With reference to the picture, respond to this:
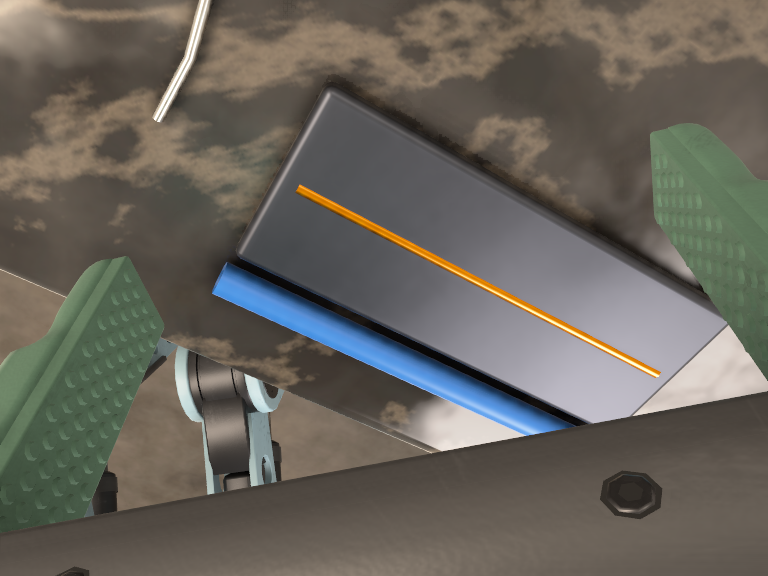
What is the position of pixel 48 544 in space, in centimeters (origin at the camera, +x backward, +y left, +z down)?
(-7.0, 3.3, 2.5)

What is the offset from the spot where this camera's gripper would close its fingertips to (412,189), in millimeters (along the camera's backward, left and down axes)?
(-145, -11, -30)

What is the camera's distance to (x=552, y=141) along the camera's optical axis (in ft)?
0.980

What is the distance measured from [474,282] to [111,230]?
0.544ft

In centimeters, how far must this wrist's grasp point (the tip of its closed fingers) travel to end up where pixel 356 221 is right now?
15.4

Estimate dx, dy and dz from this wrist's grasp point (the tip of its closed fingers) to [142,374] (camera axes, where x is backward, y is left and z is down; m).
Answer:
(0.003, 0.051, 0.029)

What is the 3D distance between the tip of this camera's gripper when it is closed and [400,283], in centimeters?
17.1

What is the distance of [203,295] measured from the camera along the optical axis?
1.118 ft

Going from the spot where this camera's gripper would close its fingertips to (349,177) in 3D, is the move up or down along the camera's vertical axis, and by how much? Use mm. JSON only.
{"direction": "up", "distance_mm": 35}

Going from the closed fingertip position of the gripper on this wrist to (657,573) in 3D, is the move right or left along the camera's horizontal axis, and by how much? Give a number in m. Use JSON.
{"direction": "right", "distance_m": 0.019}

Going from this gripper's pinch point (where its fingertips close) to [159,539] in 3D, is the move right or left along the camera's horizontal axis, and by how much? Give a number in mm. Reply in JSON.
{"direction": "left", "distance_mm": 22}

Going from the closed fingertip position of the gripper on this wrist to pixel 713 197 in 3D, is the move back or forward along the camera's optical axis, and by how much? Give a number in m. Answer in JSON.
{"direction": "back", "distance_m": 0.038}

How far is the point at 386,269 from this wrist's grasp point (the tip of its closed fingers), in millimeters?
167

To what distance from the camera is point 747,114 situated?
29.3 centimetres

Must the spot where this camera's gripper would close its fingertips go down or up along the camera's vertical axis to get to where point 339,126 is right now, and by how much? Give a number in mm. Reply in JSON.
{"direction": "up", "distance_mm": 53}

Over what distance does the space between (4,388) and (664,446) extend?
0.347 feet

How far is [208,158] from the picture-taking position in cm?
30.2

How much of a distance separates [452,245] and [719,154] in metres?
0.190

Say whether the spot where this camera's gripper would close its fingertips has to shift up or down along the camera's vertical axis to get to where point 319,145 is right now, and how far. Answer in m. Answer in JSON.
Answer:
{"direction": "up", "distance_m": 0.046}

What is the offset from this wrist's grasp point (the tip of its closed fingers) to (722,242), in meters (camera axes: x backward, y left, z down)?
(0.042, -0.052, 0.004)
